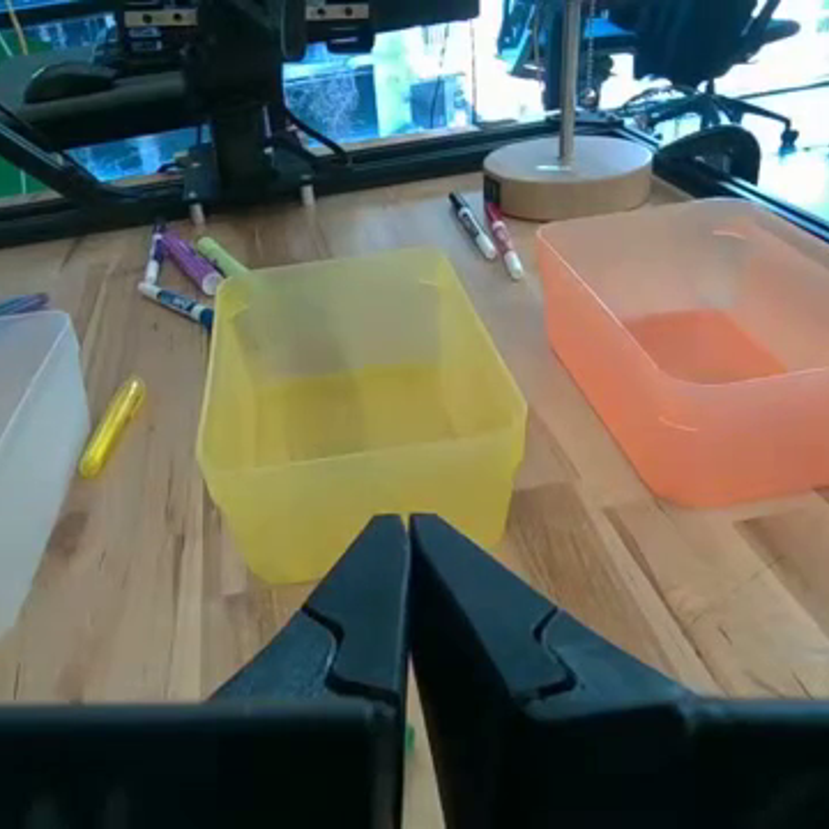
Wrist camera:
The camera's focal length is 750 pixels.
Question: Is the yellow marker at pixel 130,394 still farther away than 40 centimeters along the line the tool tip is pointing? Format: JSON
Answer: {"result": false}

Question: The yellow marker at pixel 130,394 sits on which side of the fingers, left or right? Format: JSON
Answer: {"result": "left"}

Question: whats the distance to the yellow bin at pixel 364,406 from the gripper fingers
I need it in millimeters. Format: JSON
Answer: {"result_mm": 306}

